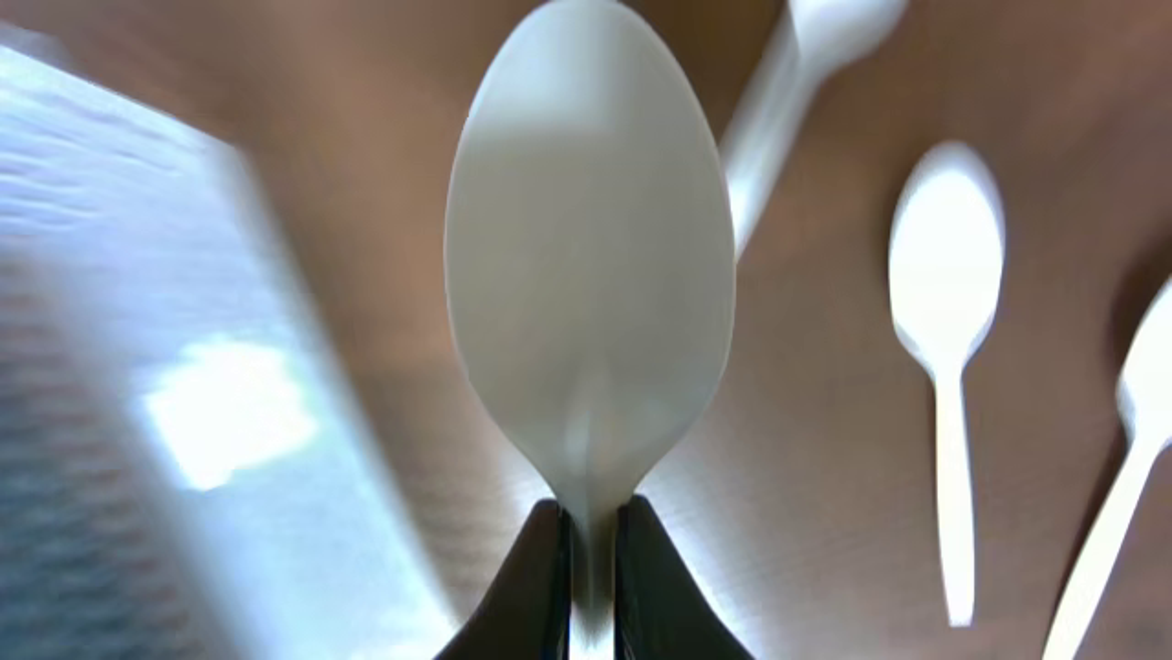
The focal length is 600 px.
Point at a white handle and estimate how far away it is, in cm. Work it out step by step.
Position in the image: (954, 479)
Edges: (945, 377), (963, 626)
Apparent span = √((963 - 945)² + (626 - 377)²) = 250 px
Physical span ≈ 10.1 cm
Depth = focal length × physical span / apparent span = 600 × 10.1 / 250 = 24.2 cm
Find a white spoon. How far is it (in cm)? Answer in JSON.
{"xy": [945, 263], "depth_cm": 21.8}
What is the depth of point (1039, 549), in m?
0.23
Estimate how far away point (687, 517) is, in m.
0.24
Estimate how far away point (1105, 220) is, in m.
0.21
